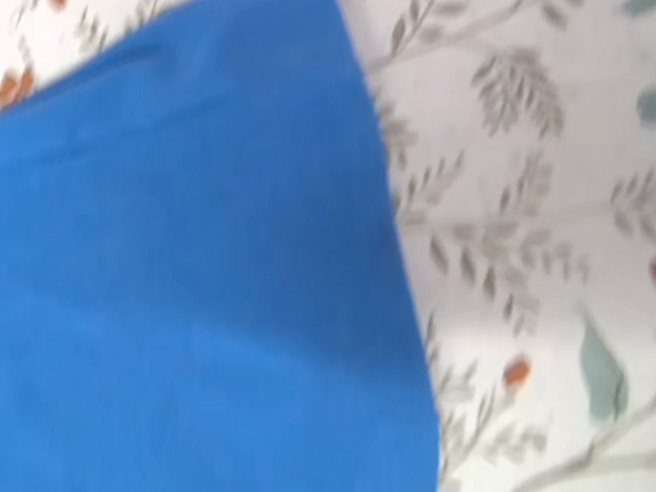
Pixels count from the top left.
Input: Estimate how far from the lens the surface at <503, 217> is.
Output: Somewhere near 19.4 cm.
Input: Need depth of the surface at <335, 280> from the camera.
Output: I'd estimate 18.4 cm.
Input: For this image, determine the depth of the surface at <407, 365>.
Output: About 18.5 cm.
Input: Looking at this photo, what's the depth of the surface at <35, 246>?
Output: 17.1 cm from the camera.
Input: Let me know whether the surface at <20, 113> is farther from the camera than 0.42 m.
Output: No.
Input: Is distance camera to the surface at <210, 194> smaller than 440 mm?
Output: Yes.
